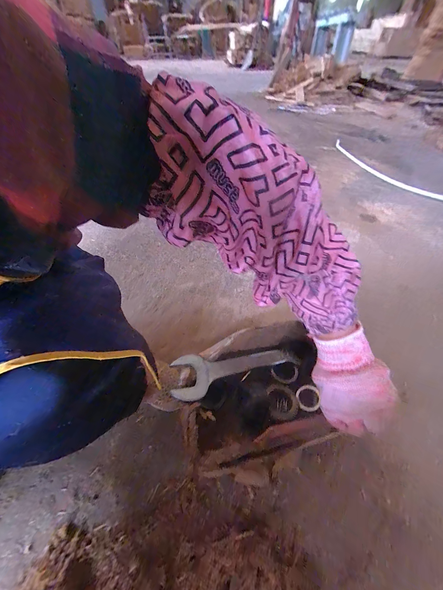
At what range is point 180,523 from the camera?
14.04 inches

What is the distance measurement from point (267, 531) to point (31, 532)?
384mm

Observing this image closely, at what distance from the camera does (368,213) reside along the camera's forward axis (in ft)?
3.236

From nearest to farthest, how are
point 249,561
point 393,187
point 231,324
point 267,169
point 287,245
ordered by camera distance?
point 267,169
point 287,245
point 249,561
point 231,324
point 393,187

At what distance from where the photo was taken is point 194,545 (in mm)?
337

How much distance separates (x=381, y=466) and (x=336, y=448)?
84mm

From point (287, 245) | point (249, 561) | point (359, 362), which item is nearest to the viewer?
point (287, 245)

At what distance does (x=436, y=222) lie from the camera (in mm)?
949

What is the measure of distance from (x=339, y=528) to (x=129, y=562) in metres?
0.329

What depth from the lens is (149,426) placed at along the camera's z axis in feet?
1.482

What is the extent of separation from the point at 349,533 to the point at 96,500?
422 millimetres

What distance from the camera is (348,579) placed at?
0.313 meters

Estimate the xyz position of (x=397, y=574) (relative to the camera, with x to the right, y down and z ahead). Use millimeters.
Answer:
(257, 408, 318)

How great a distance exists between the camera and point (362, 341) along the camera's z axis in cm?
26.2

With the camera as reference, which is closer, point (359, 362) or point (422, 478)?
point (359, 362)

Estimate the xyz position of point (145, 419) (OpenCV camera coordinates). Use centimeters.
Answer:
(-15.9, 26.1, 45.8)

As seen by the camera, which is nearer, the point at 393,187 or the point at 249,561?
the point at 249,561

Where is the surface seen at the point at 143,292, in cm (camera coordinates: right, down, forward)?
(-25.4, -0.8, 70.6)

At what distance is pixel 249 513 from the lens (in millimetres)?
360

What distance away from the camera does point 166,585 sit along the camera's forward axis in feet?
1.012

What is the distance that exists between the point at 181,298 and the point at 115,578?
0.549m

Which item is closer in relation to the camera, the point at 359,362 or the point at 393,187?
the point at 359,362

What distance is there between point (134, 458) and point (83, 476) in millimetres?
91
